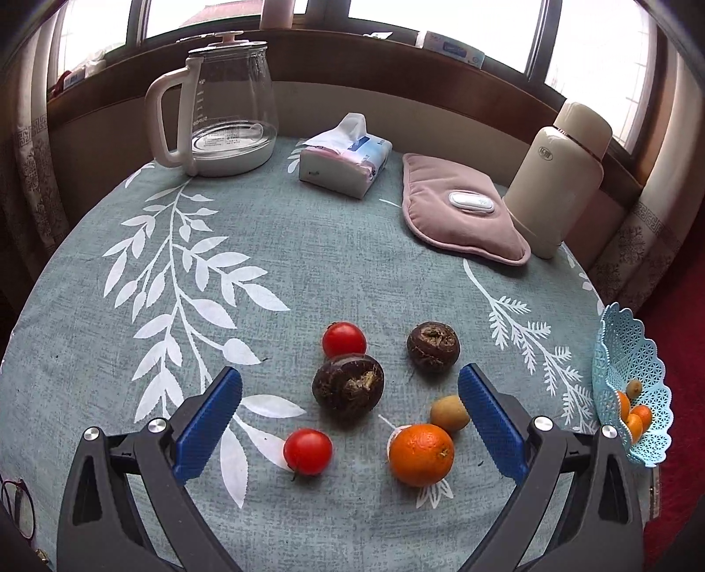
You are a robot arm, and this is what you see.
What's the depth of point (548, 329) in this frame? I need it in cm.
Roughly 24.0 centimeters.
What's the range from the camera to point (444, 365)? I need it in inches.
Roughly 7.0 inches.
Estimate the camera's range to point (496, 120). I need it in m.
Roughly 0.429 meters.
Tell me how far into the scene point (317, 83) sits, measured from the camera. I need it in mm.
Roughly 401 millimeters.
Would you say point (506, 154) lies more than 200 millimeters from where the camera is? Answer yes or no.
Yes.
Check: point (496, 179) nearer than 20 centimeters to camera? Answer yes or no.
No.
